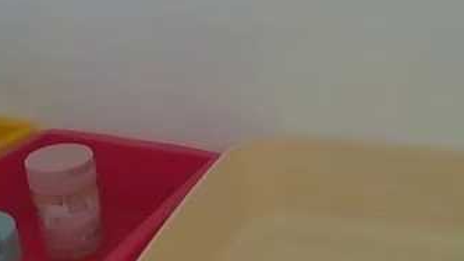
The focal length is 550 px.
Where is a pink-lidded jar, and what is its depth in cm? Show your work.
Location: (62, 172)
Edges: (55, 144), (78, 259)
Size in the image = sqrt((78 - 55)^2 + (259 - 144)^2) = 117 px
True size ≈ 9.1 cm
Depth = focal length * true size / size in the image = 550 * 9.1 / 117 = 42.8 cm
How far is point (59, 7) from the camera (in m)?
0.48
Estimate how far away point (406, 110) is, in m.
0.43
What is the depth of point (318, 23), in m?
0.42
